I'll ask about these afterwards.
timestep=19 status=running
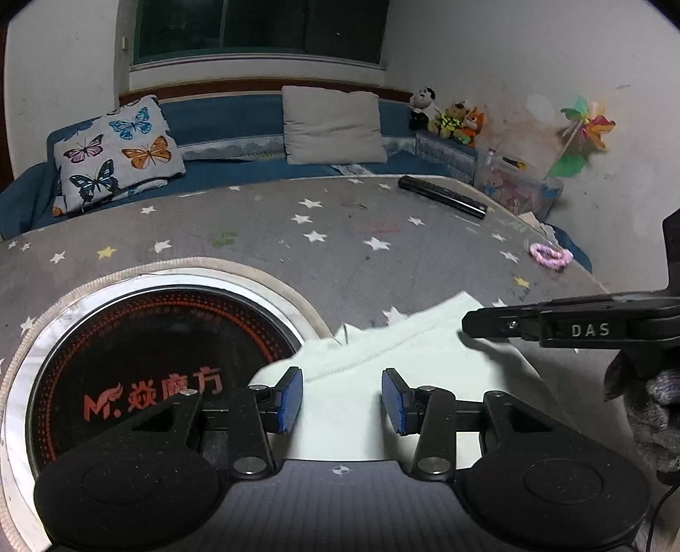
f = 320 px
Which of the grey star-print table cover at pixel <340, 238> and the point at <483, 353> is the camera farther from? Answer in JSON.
{"answer": "grey star-print table cover at pixel <340, 238>"}
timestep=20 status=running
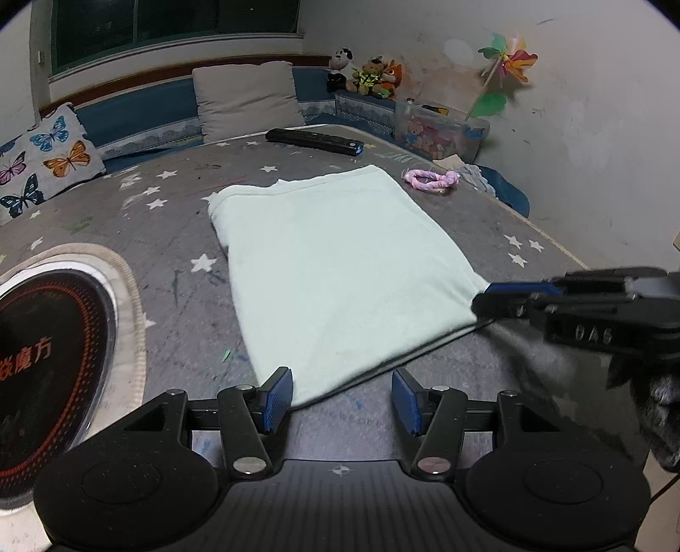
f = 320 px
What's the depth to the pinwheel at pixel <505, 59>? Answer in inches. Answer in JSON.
{"answer_in": 36.6}
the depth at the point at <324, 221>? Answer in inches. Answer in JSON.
{"answer_in": 10.1}
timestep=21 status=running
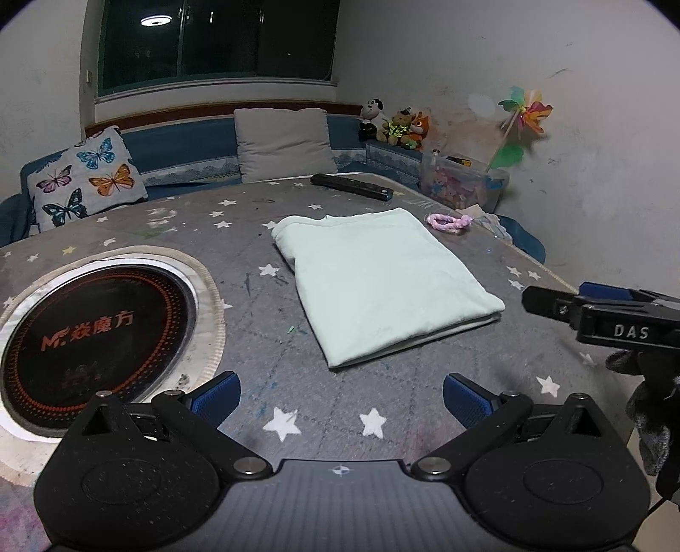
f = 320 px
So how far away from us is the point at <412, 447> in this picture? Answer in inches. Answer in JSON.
{"answer_in": 7.3}
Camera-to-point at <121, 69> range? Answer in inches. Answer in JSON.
{"answer_in": 58.0}
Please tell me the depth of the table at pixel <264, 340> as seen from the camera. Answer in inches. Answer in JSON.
{"answer_in": 9.9}
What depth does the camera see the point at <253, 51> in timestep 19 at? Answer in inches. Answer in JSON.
{"answer_in": 70.7}
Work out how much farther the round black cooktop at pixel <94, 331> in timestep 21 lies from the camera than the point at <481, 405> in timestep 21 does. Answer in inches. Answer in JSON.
{"answer_in": 5.2}
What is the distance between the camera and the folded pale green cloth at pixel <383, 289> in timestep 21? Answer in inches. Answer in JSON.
{"answer_in": 11.4}
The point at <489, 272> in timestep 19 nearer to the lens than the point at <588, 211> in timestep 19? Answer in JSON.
{"answer": true}
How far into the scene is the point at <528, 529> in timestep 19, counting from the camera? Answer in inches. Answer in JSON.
{"answer_in": 1.4}
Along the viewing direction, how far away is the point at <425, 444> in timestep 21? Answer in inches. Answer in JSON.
{"answer_in": 7.4}
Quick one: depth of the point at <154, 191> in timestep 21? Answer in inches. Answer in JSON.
{"answer_in": 55.7}
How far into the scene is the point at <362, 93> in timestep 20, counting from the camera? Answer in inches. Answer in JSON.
{"answer_in": 65.5}
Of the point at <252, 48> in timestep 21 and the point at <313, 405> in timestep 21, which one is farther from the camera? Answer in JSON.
{"answer": "point at <252, 48> in timestep 21"}
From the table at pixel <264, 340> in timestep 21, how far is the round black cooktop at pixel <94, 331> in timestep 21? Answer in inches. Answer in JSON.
{"answer_in": 6.9}
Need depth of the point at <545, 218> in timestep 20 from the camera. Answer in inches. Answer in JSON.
{"answer_in": 49.6}
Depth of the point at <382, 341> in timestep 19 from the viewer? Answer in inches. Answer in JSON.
{"answer_in": 8.2}
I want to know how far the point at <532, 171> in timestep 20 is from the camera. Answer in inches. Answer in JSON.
{"answer_in": 47.7}
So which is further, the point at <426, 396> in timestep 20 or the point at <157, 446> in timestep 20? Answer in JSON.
{"answer": "point at <426, 396> in timestep 20"}
